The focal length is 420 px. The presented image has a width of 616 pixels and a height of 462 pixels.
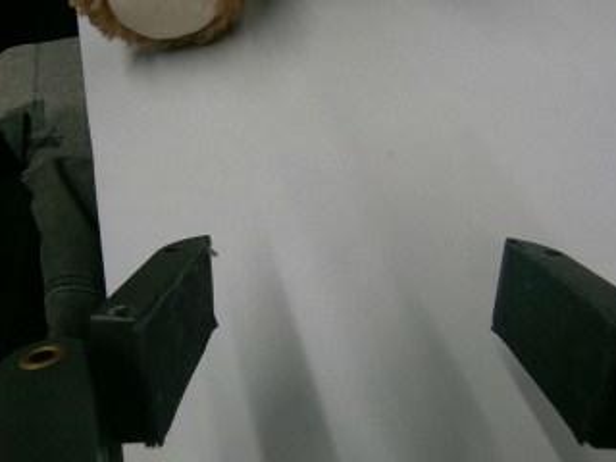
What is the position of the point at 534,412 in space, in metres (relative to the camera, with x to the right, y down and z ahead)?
(0.060, 0.048, 0.109)

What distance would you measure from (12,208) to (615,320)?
342 mm

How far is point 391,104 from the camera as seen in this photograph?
0.17 metres

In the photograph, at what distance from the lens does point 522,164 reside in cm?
14.9

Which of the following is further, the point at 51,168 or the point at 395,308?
the point at 51,168

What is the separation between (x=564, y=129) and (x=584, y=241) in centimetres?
4.8

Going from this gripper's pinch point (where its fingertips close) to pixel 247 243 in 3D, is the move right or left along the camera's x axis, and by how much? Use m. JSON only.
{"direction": "left", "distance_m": 0.031}

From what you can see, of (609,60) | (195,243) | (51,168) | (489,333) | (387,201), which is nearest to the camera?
(195,243)

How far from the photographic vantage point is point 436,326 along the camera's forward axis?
0.406ft

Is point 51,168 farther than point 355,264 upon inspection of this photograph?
Yes

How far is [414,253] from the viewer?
137mm

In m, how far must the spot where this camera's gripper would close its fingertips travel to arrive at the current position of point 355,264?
0.03

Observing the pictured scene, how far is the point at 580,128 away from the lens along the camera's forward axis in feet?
0.51

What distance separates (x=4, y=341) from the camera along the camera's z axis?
0.706 ft

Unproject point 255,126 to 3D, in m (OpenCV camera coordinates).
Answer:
(-0.022, -0.044, 0.177)

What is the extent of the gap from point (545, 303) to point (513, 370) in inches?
1.95

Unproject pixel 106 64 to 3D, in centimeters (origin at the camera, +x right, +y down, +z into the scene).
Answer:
(-10.2, -8.4, 21.2)

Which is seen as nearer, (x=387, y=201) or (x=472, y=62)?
(x=387, y=201)

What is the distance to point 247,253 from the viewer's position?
0.14 meters

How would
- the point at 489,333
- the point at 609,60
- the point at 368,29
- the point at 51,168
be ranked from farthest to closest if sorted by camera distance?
the point at 51,168 > the point at 368,29 > the point at 609,60 > the point at 489,333

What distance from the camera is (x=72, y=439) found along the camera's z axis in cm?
4.8

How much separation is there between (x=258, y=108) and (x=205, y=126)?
0.02 m

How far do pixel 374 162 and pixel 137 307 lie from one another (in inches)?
4.43

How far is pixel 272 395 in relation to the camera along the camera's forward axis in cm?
12.0

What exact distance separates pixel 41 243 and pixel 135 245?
15.3cm

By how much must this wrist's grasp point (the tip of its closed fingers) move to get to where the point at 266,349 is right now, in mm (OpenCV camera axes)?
(-23, 27, 15)

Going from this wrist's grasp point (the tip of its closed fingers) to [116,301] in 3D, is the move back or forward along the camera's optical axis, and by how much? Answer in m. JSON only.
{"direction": "back", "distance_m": 0.044}
